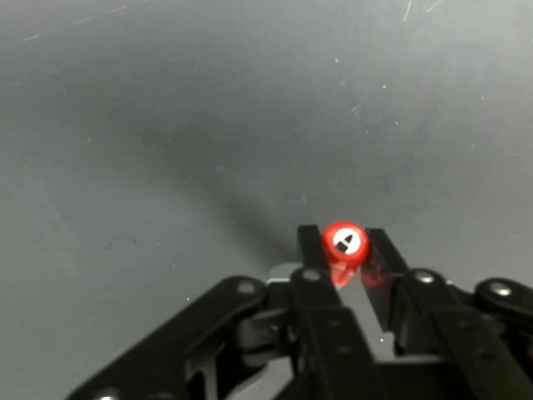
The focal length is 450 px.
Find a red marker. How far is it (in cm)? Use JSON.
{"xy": [347, 243], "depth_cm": 16.1}
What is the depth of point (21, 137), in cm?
22.5
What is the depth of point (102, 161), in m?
0.236
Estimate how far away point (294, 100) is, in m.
0.235
